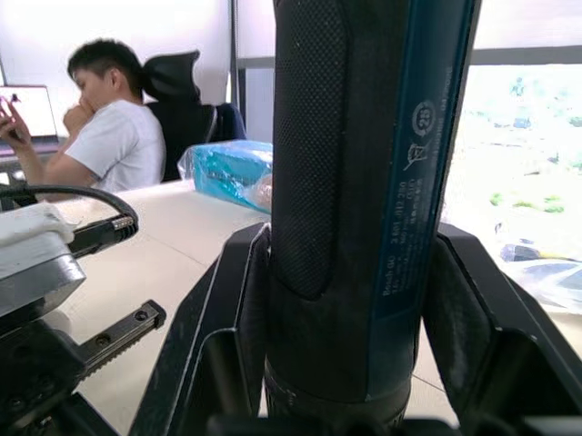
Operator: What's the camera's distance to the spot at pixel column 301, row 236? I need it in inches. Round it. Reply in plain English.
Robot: Relative to the camera, the spot at pixel column 301, row 236 sits at a depth of 3in.
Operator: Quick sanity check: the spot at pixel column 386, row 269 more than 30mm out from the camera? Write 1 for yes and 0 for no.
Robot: 1
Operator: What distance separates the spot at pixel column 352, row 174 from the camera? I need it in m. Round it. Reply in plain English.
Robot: Along the camera's viewing axis, the spot at pixel column 352, row 174 is 0.06m out.
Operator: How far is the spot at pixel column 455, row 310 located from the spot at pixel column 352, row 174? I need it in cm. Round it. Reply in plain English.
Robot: The spot at pixel column 352, row 174 lies at a distance from the spot at pixel column 455, row 310 of about 3cm.
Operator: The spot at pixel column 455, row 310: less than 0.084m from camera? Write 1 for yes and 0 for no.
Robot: 1
